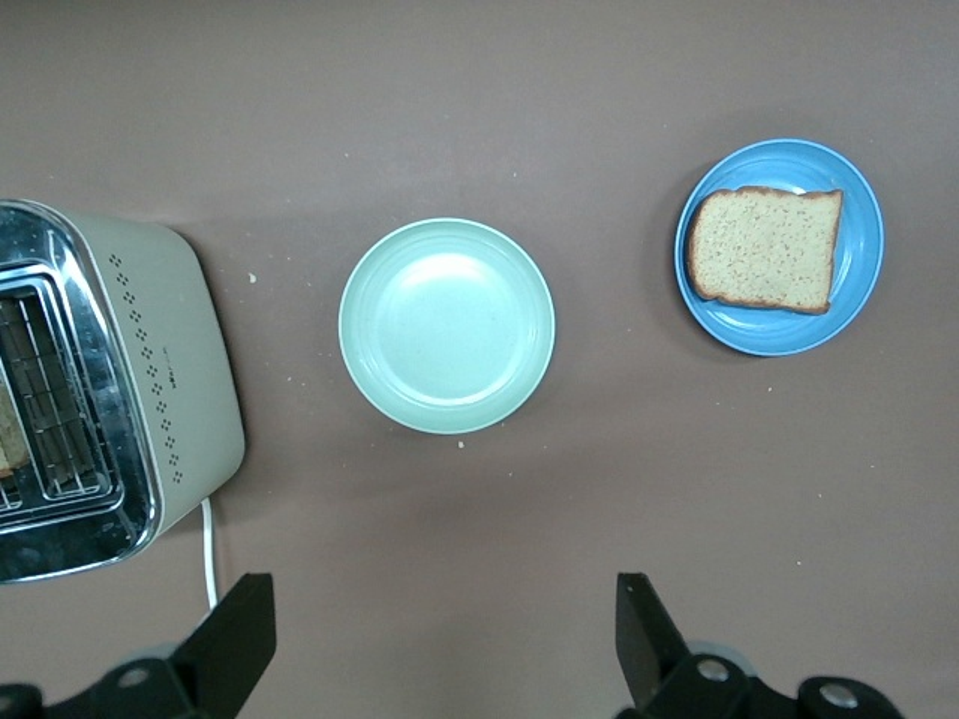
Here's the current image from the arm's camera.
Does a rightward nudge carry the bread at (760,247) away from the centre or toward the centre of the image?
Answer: Away from the centre
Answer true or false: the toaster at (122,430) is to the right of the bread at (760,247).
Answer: False
